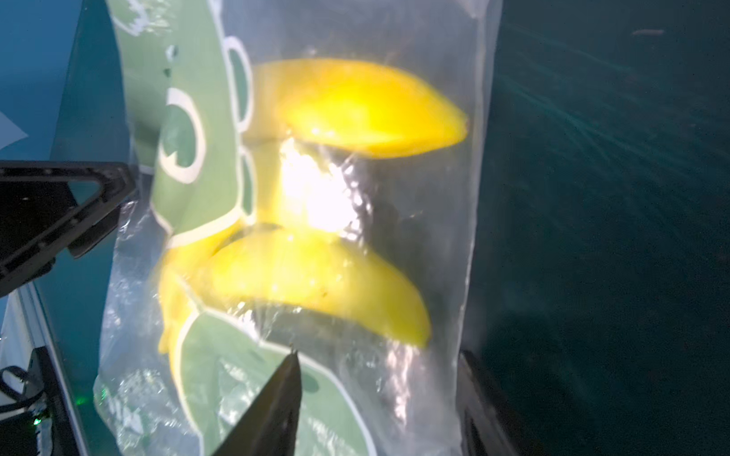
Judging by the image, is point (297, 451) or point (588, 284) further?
point (297, 451)

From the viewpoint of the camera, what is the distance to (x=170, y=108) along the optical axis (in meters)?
0.124

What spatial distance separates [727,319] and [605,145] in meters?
0.050

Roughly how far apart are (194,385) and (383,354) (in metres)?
0.099

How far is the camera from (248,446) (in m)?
0.066

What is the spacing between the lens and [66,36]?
16.61 inches

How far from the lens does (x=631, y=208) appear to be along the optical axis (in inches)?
3.33

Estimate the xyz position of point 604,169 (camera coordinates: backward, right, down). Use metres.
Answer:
(-0.088, 0.072, -0.016)

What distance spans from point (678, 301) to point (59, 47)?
2.205 ft

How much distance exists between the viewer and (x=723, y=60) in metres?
0.075

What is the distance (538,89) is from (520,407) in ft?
0.318

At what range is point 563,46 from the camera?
0.311ft

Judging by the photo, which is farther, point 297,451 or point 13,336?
point 13,336

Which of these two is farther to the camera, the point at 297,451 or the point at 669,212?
the point at 297,451

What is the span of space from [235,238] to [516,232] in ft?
0.342

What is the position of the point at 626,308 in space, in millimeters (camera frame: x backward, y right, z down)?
(-84, 73, 21)

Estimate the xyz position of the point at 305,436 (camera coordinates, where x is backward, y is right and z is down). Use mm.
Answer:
(-117, -22, 72)

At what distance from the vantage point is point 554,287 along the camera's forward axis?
9.5 centimetres

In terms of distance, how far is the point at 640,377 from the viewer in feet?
0.270

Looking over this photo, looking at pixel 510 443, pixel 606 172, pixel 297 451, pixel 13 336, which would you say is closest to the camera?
pixel 510 443

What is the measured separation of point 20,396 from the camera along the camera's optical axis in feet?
1.032

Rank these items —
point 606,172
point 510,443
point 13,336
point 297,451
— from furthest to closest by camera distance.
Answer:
point 13,336 → point 297,451 → point 606,172 → point 510,443

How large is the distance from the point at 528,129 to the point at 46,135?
63.9 cm
